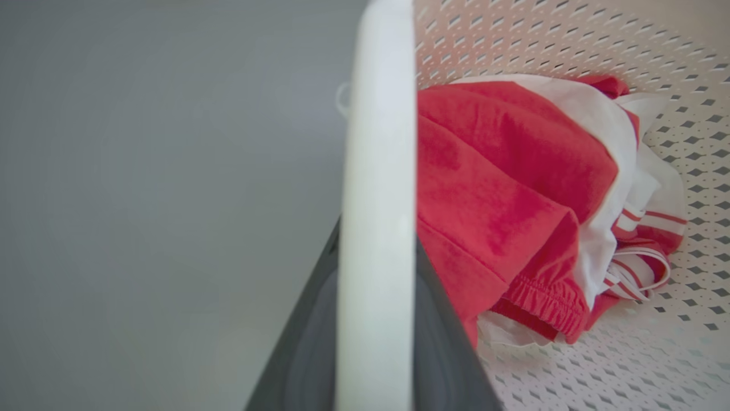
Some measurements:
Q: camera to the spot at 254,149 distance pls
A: Maybe 9.0 in.
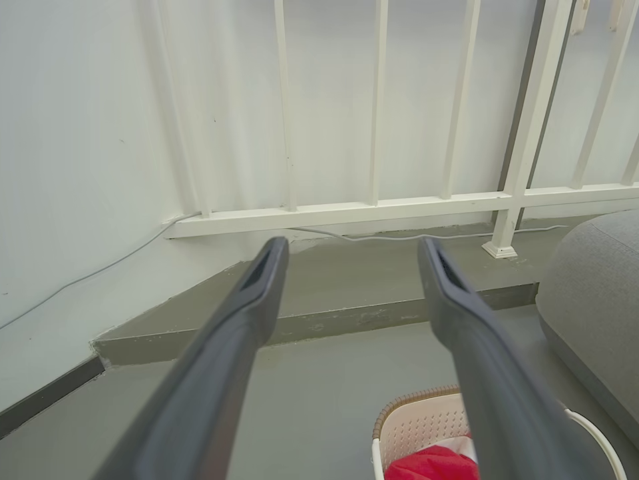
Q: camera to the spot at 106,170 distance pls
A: Maybe 23.6 in.
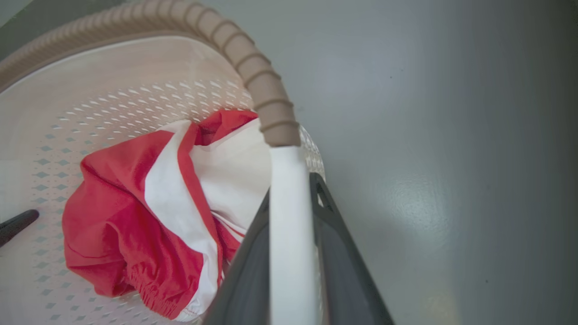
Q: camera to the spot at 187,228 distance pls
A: Maybe 6.7 in.
